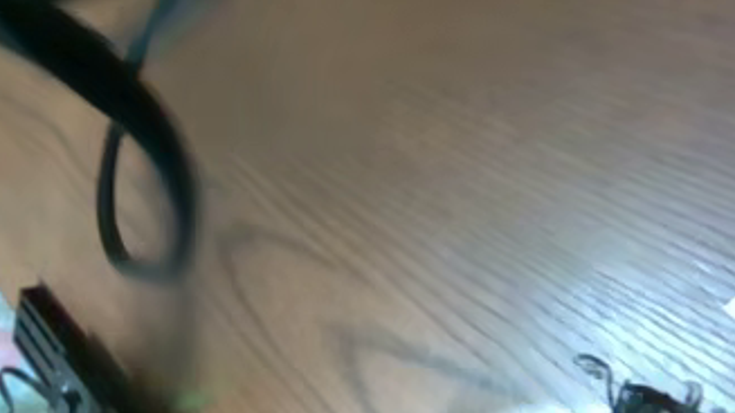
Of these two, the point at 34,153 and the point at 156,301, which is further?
the point at 34,153

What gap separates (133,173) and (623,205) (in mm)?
349

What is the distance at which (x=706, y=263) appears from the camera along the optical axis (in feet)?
0.916

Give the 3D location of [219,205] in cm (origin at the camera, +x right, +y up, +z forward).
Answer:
(-9.5, 0.1, 45.7)

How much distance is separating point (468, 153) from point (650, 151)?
0.248 ft

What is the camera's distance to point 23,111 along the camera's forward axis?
64.1 centimetres

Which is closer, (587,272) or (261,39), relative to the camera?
(587,272)

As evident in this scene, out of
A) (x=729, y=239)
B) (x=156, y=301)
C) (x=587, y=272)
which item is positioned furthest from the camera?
(x=156, y=301)

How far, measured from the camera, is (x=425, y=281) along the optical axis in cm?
35.7

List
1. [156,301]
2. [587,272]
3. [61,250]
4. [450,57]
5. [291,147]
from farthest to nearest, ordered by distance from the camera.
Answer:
[61,250]
[156,301]
[291,147]
[450,57]
[587,272]

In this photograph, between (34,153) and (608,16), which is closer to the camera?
(608,16)

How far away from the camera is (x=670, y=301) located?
11.33 inches

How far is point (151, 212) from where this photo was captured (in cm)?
50.8

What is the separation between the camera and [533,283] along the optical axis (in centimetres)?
32.2

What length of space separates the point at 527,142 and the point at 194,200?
0.780 feet

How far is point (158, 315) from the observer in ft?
1.684

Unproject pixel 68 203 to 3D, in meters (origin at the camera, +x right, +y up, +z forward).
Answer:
(-0.256, 0.003, 0.594)

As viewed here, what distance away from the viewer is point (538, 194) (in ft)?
1.042

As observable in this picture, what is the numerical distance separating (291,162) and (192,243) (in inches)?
4.42

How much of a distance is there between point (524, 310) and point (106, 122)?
0.361 meters

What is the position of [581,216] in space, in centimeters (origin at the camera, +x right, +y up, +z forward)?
(8.1, -0.4, 30.6)

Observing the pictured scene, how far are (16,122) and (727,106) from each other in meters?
0.597

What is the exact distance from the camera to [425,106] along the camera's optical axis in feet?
1.145
